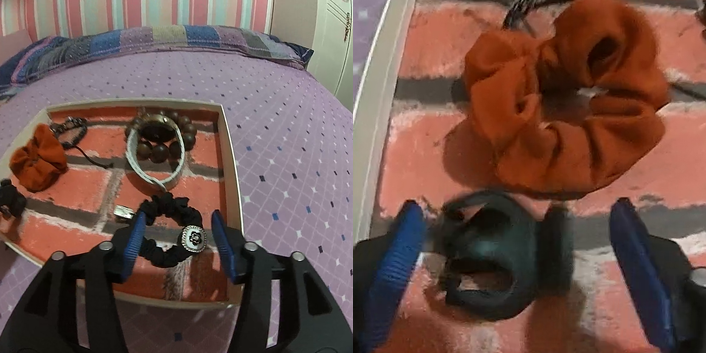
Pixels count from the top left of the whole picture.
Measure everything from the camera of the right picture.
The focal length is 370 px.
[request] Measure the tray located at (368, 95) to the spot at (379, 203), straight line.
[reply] 4.9 centimeters
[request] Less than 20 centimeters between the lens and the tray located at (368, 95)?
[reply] Yes
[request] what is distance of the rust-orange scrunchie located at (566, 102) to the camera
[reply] 18.8 centimeters
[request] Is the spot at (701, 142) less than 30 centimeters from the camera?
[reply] Yes
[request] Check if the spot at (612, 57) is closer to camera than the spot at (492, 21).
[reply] Yes
